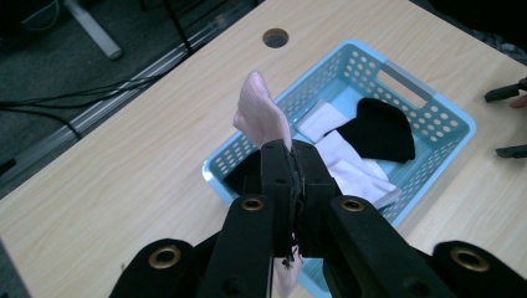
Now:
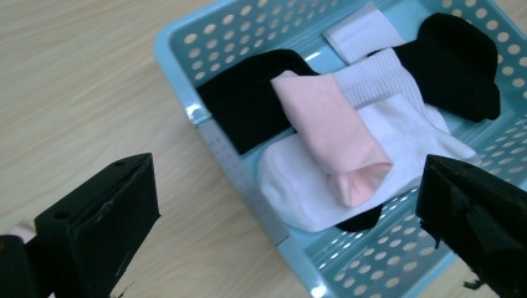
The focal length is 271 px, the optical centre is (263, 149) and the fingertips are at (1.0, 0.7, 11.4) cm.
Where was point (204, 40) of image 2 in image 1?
[225, 157]
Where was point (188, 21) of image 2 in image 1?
[216, 154]
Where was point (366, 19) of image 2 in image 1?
[319, 111]
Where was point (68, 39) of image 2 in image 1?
[148, 162]
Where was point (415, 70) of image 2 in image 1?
[355, 139]
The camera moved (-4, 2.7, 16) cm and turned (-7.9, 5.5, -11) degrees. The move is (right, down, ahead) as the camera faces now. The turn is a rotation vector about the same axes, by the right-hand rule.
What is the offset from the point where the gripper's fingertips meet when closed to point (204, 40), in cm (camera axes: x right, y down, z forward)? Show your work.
In image 1: (225, 157)
Lens distortion: small
With the camera's turn undone = (225, 157) rotated by (7.9, -5.5, 11) degrees = (201, 109)
Shift in y = 109 - 40 = 69 px
Pixels from centre = 109 - 149 = -40 px
Depth = (focal length * move down - pixels from centre * move ahead) / shift = (271 * 2.7 - (-40) * 16) / 69 = (731.7 - (-640)) / 69 = 1371.7 / 69 = 19.9 cm
Right of the camera = (x - centre x) * depth / focal length = (204 - 263) * 19.9 / 271 = -4.3 cm
Down from the camera = (y - centre y) * depth / focal length = (40 - 149) * 19.9 / 271 = -8.0 cm
Offset = (right, down, depth) - fingertips = (-4.3, -8.0, 19.9) - (1.0, 0.7, 11.4) = (-5.3, -8.7, 8.5) cm
Between the fingers? no
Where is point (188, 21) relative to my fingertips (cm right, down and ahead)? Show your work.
In image 1: (216, 154)
Lens distortion: small
With the camera's turn undone = (216, 154) rotated by (7.9, -5.5, 11) degrees = (192, 104)
Shift in y = 104 - 21 = 83 px
Pixels from centre = 104 - 149 = -45 px
Depth = (focal length * move down - pixels from centre * move ahead) / shift = (271 * 2.7 - (-45) * 16) / 83 = (731.7 - (-720)) / 83 = 1451.7 / 83 = 17.5 cm
Right of the camera = (x - centre x) * depth / focal length = (188 - 263) * 17.5 / 271 = -4.8 cm
Down from the camera = (y - centre y) * depth / focal length = (21 - 149) * 17.5 / 271 = -8.3 cm
Offset = (right, down, depth) - fingertips = (-4.8, -8.3, 17.5) - (1.0, 0.7, 11.4) = (-5.8, -9.0, 6.1) cm
Between the fingers? no
